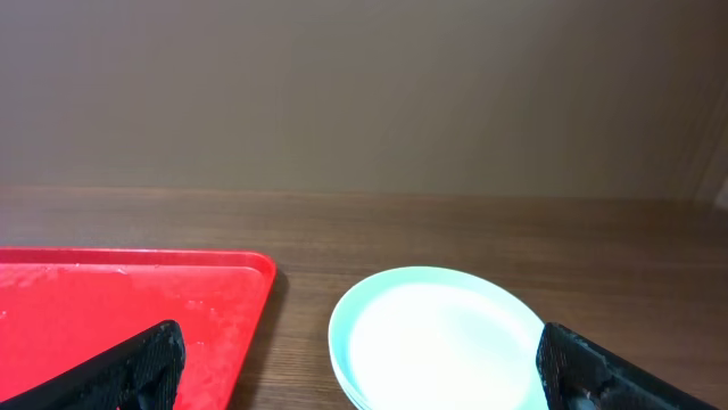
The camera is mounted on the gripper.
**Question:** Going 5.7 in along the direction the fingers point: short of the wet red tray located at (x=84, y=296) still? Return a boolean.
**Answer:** True

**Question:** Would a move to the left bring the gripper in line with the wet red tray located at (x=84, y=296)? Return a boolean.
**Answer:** True

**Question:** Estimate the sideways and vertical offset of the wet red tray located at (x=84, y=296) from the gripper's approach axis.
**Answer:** Left 11.4 in and down 6.9 in

